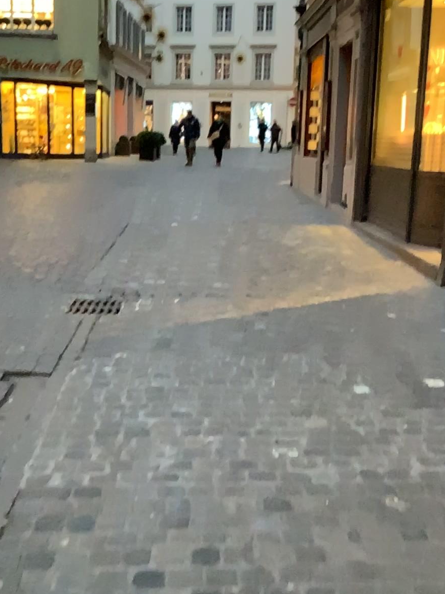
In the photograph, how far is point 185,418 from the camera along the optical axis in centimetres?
341

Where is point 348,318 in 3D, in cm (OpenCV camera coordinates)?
(74, 13, 482)

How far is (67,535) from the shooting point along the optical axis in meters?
2.44

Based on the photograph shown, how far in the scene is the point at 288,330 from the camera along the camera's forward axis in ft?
15.2

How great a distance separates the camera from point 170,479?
2.84 m

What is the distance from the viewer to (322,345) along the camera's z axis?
4412mm

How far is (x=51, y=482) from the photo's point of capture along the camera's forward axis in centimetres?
278

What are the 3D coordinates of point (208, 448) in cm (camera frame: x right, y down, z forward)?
(-6, 58, 311)

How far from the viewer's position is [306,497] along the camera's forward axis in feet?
8.97

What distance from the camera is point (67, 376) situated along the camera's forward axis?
3.85 meters

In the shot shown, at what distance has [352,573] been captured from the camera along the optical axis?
2290 mm
